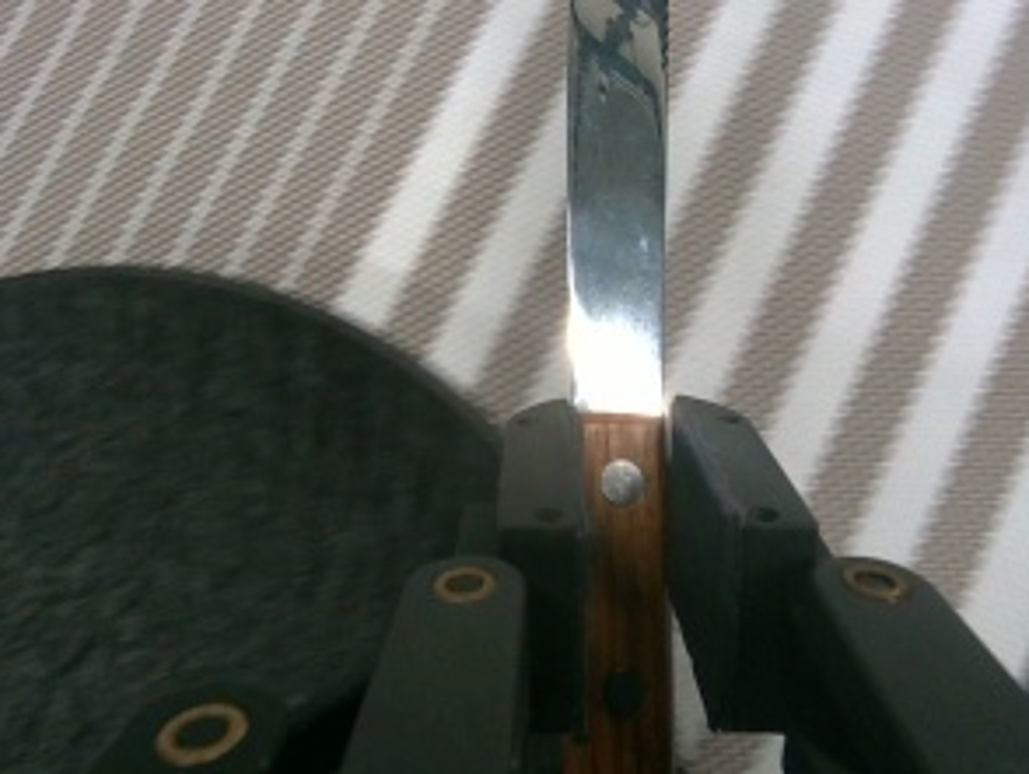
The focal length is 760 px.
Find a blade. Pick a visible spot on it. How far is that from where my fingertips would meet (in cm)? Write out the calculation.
Where the fingertips would meet: pixel (611, 478), depth ≈ 11.2 cm
Blade: pixel (600, 295), depth ≈ 9.7 cm
Forward = object depth − fingertip depth = 9.7 − 11.2 = -1.5 cm
Right of the fingertips ≈ -0.3 cm
Down from the fingertips ≈ -2.4 cm
Straight-line distance = √(forward² + right² + down²) = √((-1.5)² + (-0.3)² + (-2.4)²) = 2.8 cm
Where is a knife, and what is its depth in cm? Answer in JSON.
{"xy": [617, 761], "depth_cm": 9.1}
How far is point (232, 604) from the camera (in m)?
0.140
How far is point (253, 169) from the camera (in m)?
0.164
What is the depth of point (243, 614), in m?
0.140
